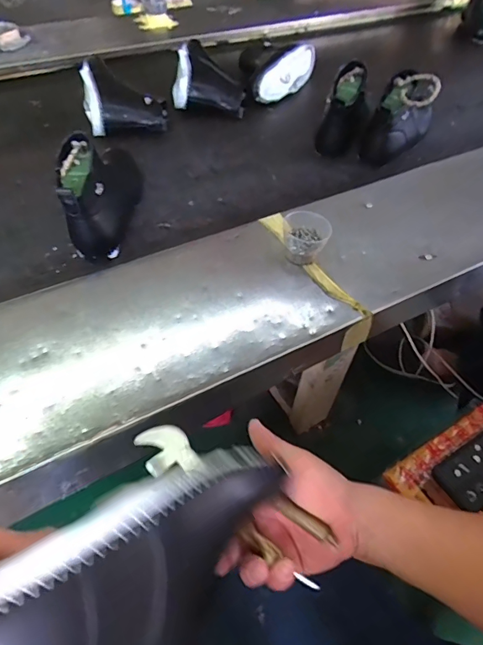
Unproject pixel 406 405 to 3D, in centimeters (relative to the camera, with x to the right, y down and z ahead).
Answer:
(47.1, 23.6, 126.8)

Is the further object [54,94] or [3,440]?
[54,94]

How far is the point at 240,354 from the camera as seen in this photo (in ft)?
1.68

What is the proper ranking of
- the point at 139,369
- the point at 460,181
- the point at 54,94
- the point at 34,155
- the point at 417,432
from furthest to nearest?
the point at 417,432, the point at 54,94, the point at 34,155, the point at 460,181, the point at 139,369

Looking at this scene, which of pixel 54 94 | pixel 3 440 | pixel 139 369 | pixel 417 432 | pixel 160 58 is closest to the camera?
pixel 3 440

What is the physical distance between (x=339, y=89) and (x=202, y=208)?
0.35m

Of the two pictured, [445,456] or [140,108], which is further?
[140,108]

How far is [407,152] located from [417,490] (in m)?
0.60

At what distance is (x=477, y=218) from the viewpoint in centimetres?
65.3

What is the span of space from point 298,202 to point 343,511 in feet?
1.74

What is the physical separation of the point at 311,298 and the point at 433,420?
2.884 ft

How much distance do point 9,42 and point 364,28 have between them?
1051mm

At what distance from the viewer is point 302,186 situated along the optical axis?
791 mm

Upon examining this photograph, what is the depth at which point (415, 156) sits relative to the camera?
0.83 metres

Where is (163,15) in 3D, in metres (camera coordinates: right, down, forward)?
(-0.199, -0.781, 1.132)

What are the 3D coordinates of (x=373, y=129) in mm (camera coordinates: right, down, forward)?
(238, -348, 799)

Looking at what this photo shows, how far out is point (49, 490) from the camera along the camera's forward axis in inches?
16.98

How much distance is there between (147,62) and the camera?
1.11 metres

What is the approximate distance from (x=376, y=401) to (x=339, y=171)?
0.70m

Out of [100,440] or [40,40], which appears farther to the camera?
[40,40]

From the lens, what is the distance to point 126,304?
1.789ft

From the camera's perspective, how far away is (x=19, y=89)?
96.9cm

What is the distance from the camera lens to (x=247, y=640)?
514mm
